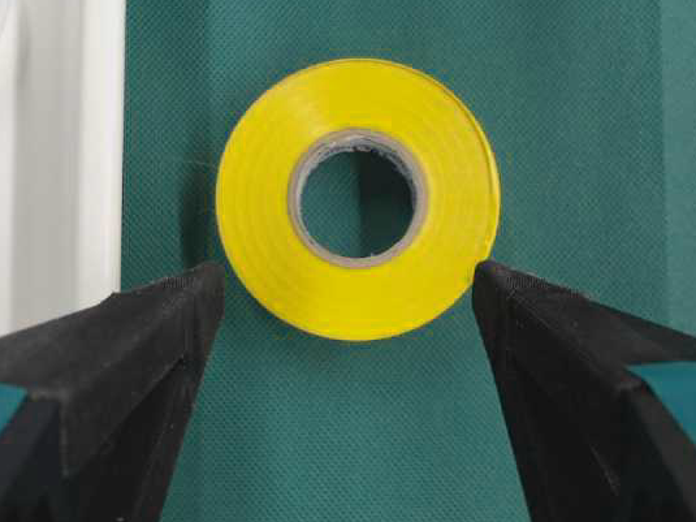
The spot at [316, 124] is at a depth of 21.4 cm.
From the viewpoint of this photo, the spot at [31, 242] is 22.6 cm away.
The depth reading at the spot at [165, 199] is 23.0 cm.
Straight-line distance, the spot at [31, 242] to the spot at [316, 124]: 8.6 cm.
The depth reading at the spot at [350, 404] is 22.8 cm.
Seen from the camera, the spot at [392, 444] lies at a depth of 22.8 cm.
